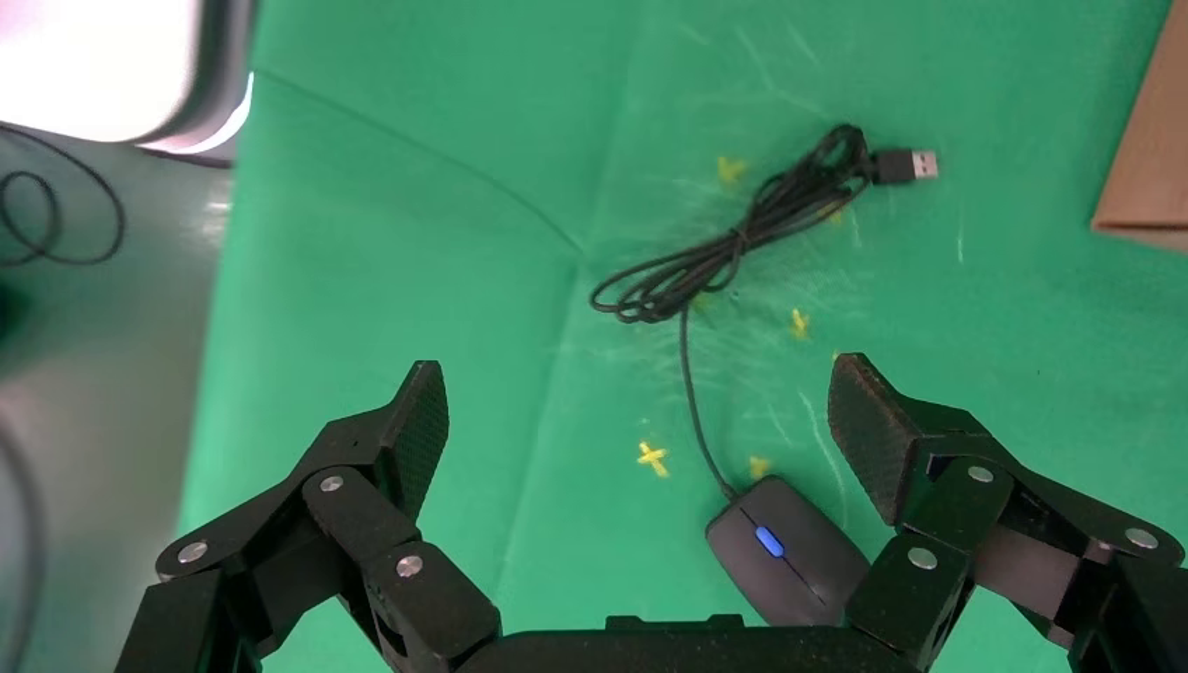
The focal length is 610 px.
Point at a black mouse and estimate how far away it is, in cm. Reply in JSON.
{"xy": [789, 557], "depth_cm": 31.0}
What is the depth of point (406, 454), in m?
0.119
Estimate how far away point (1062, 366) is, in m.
0.330
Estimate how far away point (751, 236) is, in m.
0.284
